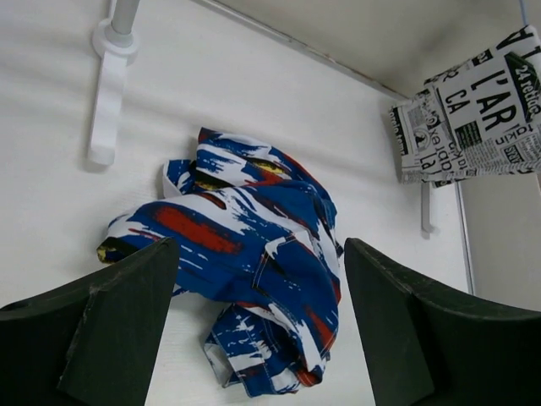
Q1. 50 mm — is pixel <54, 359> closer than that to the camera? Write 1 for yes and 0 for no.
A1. 0

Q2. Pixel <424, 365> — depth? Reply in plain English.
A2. Along the camera's viewing axis, pixel <424, 365> is 7.2 cm out.

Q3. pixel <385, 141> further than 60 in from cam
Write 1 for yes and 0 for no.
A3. 0

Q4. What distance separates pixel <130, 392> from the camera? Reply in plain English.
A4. Pixel <130, 392> sits 9.9 cm from the camera.

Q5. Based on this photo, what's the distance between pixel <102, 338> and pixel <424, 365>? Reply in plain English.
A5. A string stretched from pixel <102, 338> to pixel <424, 365> would measure 7.7 cm.

